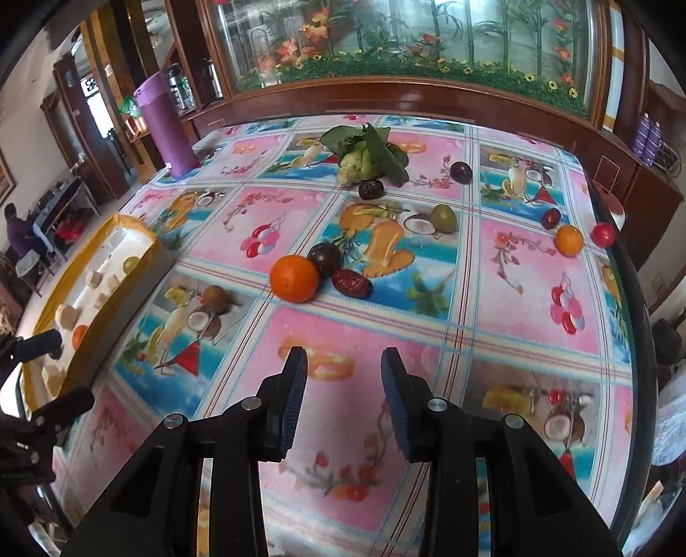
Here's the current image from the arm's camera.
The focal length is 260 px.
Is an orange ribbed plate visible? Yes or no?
No

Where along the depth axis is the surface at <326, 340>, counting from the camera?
0.179 meters

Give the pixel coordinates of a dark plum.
<325, 258>

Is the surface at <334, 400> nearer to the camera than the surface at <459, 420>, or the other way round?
The surface at <459, 420>

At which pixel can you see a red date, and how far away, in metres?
<353, 283>, 0.189 meters

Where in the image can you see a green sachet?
Green sachet not visible

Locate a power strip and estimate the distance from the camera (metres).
Not in the image

